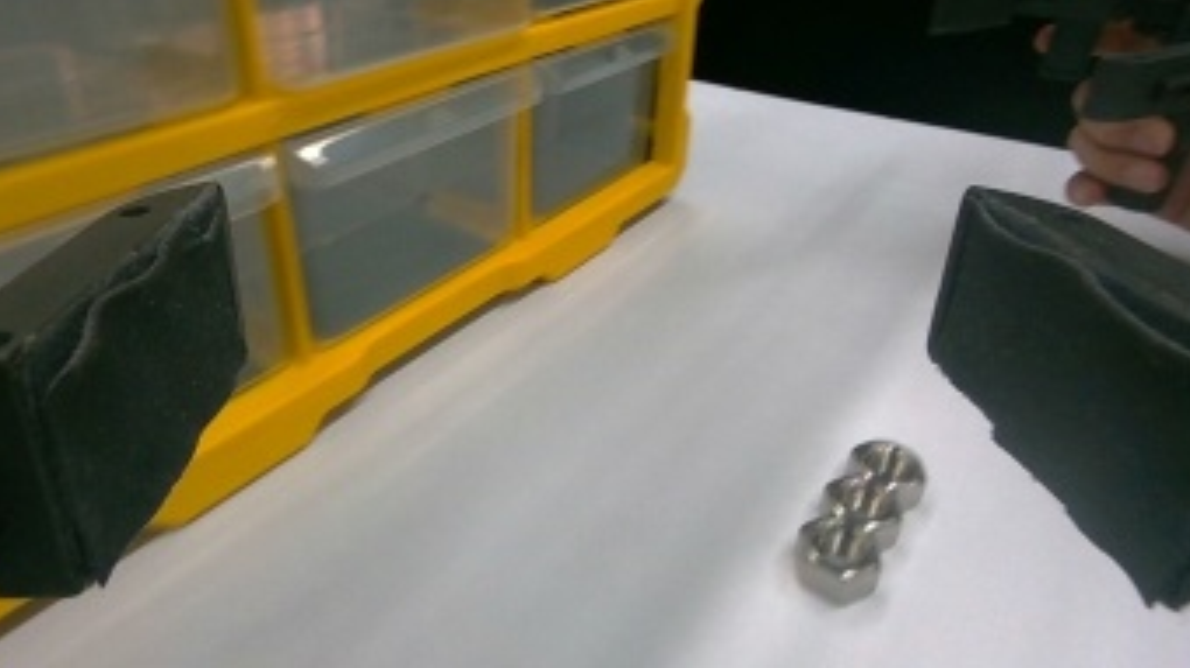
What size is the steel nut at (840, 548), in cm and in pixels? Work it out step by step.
Physical span ≈ 2.3 cm
Endpoints: (840, 519), (840, 603)
Span in pixels = 603 − 519 = 84 px
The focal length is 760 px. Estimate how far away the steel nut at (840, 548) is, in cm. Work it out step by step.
Distance from the camera = focal length × physical span / span in pixels = 760 × 2.3 / 84 = 20.8 cm
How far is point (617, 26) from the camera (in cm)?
34.9
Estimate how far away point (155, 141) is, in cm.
19.2
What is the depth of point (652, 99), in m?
0.409
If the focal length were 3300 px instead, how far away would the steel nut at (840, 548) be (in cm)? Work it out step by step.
Distance from the camera = focal length × physical span / span in pixels = 3300 × 2.3 / 84 = 90.4 cm
